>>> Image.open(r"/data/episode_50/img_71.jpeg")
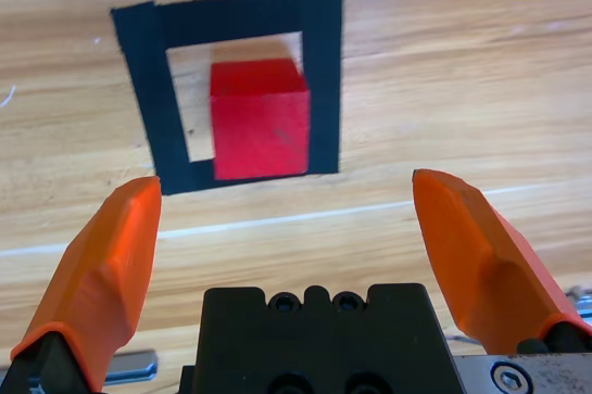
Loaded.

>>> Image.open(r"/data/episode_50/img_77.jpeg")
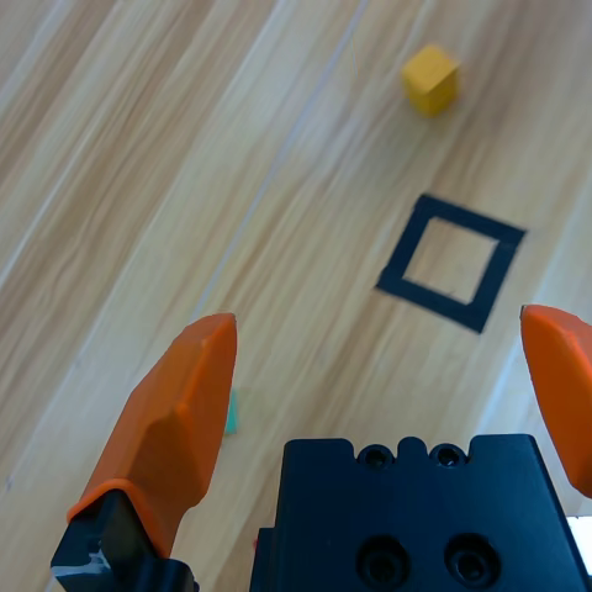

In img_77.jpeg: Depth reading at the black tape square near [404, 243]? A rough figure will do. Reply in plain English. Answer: Estimated at 45 centimetres.
